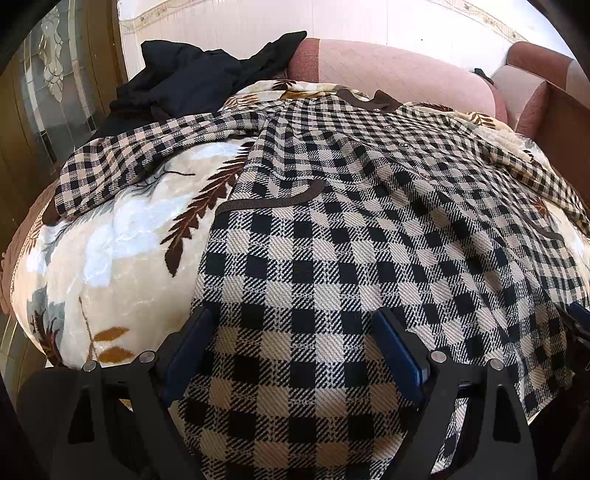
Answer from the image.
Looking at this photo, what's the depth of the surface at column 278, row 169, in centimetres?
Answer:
Approximately 21 cm
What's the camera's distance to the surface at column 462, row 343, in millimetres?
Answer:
Approximately 96 mm
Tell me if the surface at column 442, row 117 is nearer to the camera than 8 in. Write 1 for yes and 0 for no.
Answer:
0
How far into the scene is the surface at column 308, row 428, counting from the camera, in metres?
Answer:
Approximately 0.07 m
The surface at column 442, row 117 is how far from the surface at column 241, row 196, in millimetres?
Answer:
Approximately 513 mm
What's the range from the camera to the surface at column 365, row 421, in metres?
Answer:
Approximately 0.07 m
